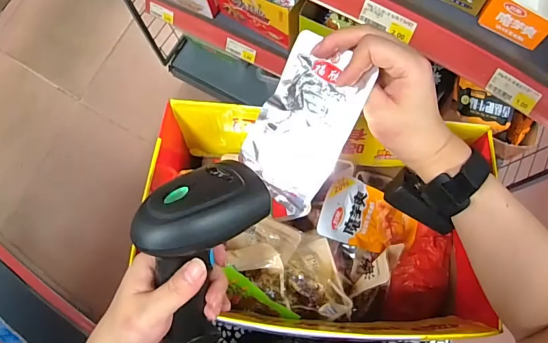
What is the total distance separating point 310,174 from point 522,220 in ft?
0.591

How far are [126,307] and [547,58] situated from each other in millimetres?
458

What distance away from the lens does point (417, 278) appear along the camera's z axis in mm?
429

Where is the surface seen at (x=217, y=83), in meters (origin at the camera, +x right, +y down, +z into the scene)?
(-0.133, -0.205, 0.967)

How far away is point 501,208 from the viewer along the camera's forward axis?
11.65 inches

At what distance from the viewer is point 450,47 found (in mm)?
397

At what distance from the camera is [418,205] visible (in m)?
0.354

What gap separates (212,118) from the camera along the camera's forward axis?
44.4 centimetres

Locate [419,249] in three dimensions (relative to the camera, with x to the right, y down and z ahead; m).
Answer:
(0.164, 0.091, 0.449)

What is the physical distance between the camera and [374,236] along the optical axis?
469mm

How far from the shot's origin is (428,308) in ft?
1.425

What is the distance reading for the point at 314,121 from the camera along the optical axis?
0.332 metres

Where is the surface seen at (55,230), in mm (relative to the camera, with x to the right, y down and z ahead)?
(-628, 192, 1102)

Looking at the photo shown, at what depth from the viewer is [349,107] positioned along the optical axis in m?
0.316
